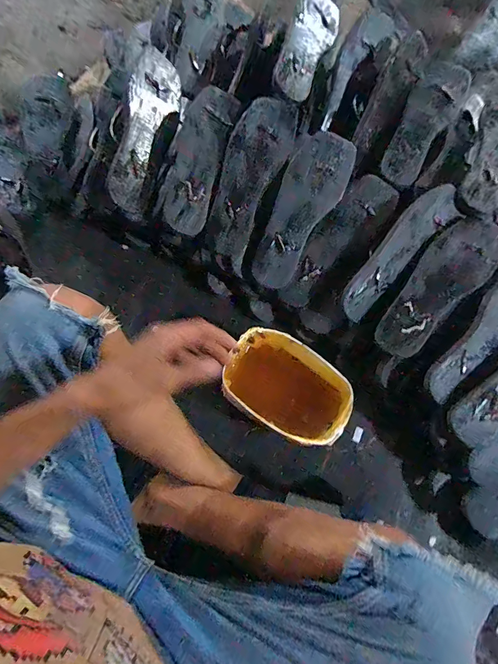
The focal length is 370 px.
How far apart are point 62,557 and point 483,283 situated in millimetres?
680

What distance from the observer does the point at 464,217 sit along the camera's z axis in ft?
1.895

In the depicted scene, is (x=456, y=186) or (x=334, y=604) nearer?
(x=334, y=604)

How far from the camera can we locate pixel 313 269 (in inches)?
24.42

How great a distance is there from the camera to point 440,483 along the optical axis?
1.935 ft

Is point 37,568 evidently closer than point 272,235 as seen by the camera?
Yes

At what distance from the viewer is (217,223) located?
23.91 inches

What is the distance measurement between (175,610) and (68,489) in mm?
189

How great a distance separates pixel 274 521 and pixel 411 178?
1.859 feet

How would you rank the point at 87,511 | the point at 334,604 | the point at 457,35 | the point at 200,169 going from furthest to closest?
1. the point at 457,35
2. the point at 200,169
3. the point at 87,511
4. the point at 334,604

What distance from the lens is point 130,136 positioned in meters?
0.569

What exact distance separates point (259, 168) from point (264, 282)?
0.604 feet

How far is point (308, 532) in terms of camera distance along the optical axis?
0.444 metres

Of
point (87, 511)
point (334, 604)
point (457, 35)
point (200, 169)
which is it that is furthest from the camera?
point (457, 35)

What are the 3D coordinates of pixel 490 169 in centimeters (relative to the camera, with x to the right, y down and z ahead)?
(38.5, -25.8, 58.4)

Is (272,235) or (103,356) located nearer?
(103,356)

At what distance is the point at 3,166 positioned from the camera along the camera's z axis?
0.738 m

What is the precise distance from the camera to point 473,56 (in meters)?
0.953

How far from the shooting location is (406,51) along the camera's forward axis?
612mm

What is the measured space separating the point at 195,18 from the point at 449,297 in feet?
2.171

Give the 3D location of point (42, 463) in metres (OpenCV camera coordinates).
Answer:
(-0.238, 0.152, 0.425)

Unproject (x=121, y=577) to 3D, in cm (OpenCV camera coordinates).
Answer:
(-15.1, 29.1, 43.5)
